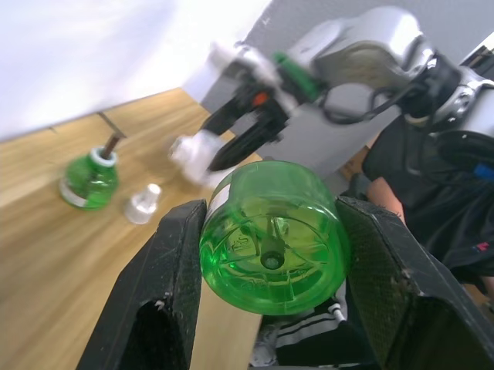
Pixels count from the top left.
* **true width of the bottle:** 4.1 centimeters
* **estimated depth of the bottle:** 8.6 centimeters
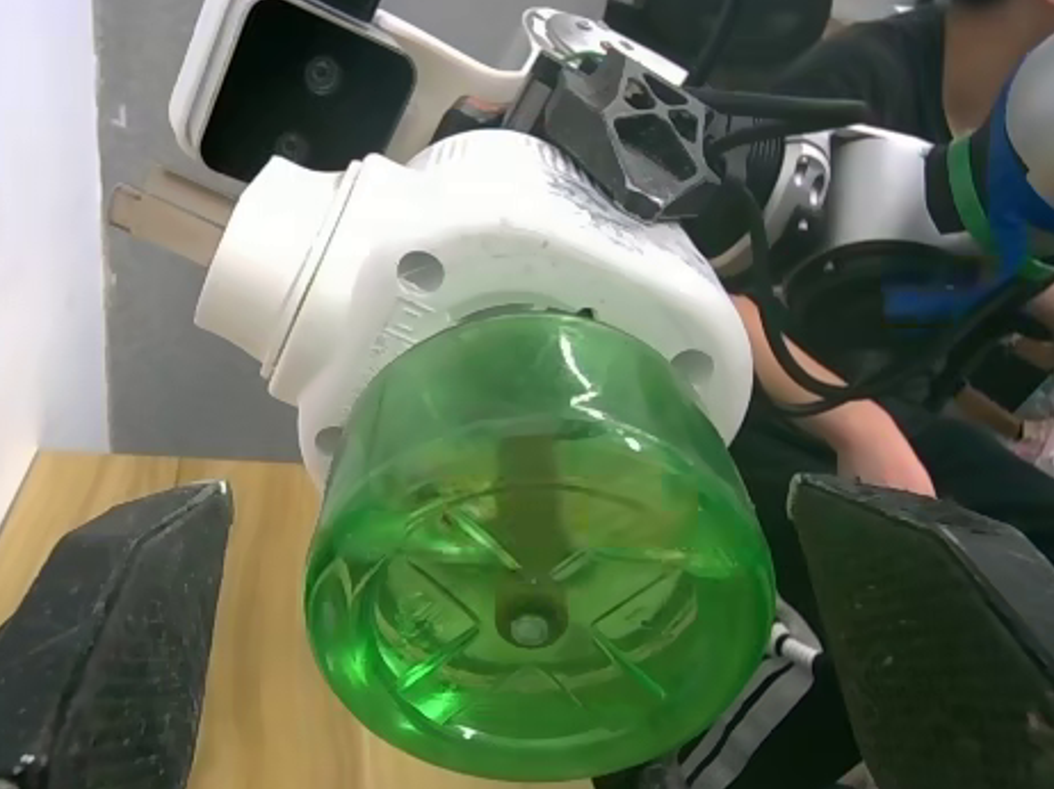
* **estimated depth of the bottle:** 8.7 centimeters
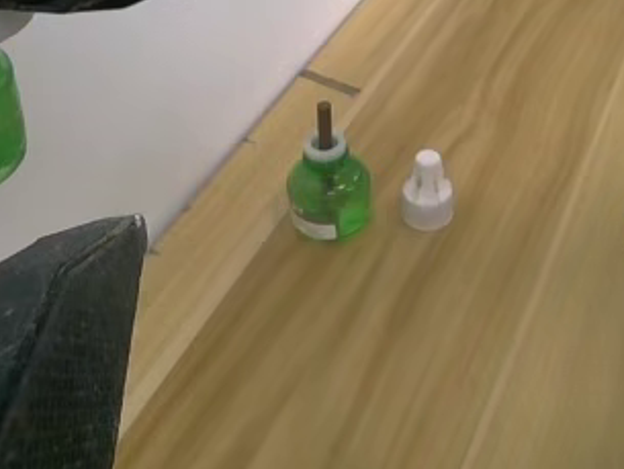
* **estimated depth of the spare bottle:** 40.1 centimeters
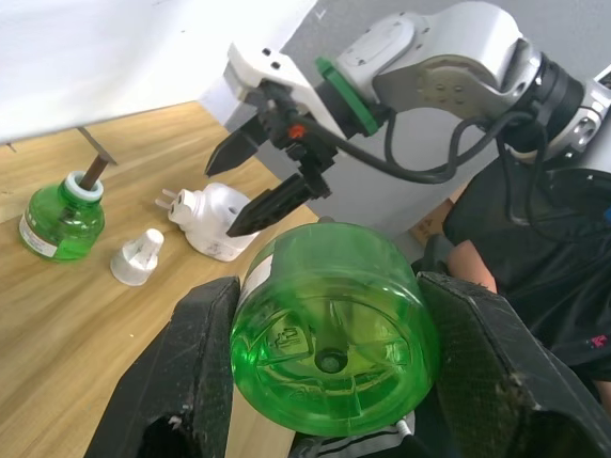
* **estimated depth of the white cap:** 27.6 centimeters
